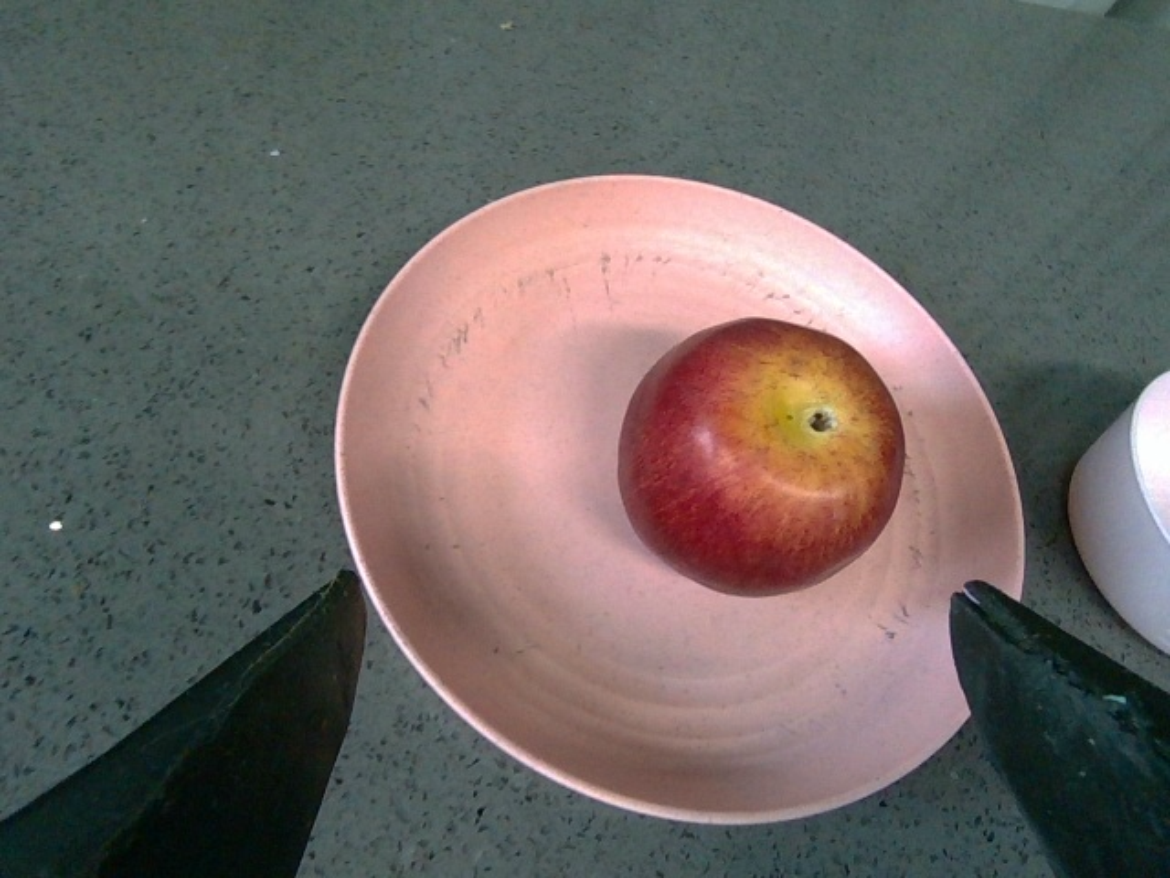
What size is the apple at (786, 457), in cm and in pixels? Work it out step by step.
Real size ≈ 7.8 cm
Opposite edges: (618, 457), (904, 457)
Size in pixels = 904 − 618 = 286 px
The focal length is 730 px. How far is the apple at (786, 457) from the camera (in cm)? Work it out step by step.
Distance from the camera = focal length × real size ÷ size in pixels = 730 × 7.8 ÷ 286 = 19.9 cm
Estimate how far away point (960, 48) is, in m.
0.453
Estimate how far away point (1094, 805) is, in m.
0.076
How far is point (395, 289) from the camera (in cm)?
23.5
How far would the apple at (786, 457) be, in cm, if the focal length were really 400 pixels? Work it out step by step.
Distance from the camera = focal length × real size ÷ size in pixels = 400 × 7.8 ÷ 286 = 10.9 cm
